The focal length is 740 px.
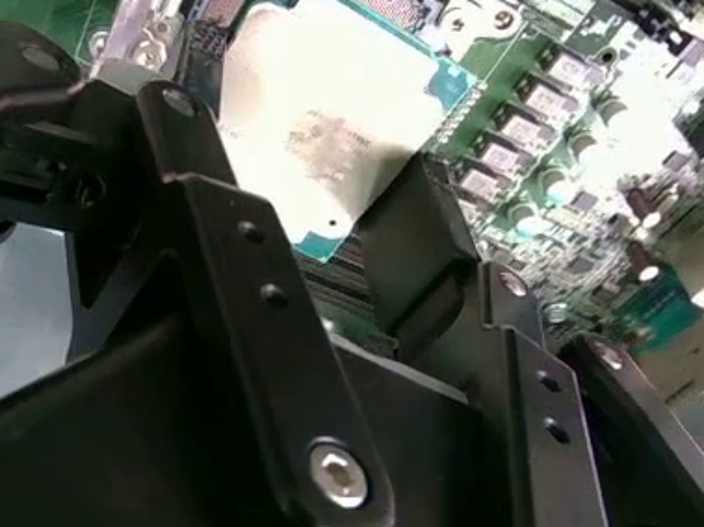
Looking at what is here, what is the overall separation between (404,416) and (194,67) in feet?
0.273

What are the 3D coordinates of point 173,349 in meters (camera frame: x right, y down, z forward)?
(-0.019, 0.009, 0.079)

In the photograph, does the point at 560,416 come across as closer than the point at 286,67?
Yes

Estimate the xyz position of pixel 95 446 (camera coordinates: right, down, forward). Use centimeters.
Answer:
(-2.3, 1.7, 6.4)

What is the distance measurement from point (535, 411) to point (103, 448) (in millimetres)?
56

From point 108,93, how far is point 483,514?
0.279 ft

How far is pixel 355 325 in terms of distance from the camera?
10.79 inches

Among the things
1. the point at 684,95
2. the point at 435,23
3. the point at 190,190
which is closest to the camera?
the point at 190,190

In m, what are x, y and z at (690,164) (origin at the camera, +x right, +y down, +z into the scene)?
(0.102, -0.030, 0.239)

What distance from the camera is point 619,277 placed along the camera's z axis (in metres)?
0.268

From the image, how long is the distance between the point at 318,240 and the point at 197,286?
0.292ft

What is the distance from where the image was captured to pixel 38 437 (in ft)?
0.201

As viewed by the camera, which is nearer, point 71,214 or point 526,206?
point 71,214

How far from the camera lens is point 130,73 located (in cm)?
12.8

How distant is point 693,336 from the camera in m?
0.261

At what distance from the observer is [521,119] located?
21.8 centimetres

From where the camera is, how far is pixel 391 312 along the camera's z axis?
146 mm

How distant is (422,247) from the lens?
14.6 cm

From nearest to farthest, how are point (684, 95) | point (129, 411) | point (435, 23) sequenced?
1. point (129, 411)
2. point (435, 23)
3. point (684, 95)

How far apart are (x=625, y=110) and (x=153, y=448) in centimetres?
18.8

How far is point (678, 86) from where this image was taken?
221 millimetres

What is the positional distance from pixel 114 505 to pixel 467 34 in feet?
0.561

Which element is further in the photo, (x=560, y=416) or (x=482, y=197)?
(x=482, y=197)
